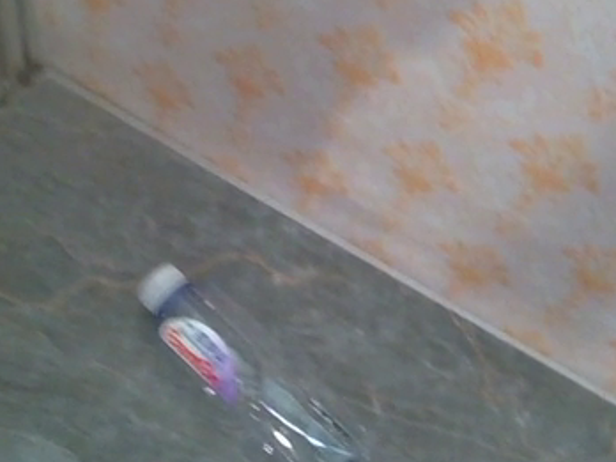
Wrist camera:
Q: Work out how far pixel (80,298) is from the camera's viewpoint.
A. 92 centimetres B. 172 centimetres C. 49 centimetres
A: C
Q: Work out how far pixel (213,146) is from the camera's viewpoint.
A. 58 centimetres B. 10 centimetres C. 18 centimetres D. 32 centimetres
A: A
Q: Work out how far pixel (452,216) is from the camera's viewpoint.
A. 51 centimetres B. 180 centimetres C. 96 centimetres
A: A
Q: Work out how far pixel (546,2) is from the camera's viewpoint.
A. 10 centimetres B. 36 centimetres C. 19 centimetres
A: B
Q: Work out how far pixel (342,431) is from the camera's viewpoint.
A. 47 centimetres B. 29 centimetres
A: A
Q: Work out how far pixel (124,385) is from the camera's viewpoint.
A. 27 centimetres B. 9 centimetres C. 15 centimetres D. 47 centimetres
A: D
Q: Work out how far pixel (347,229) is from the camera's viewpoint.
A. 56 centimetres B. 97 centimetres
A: A
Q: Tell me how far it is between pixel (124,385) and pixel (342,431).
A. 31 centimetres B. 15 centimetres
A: B
